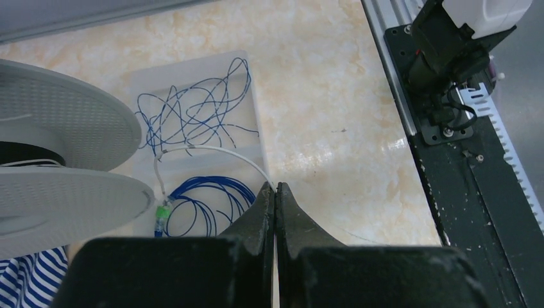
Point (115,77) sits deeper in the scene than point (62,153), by 0.243 metres.
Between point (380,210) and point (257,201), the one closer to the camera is point (257,201).
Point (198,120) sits 0.422 metres from the camera.
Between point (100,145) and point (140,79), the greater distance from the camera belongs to point (140,79).
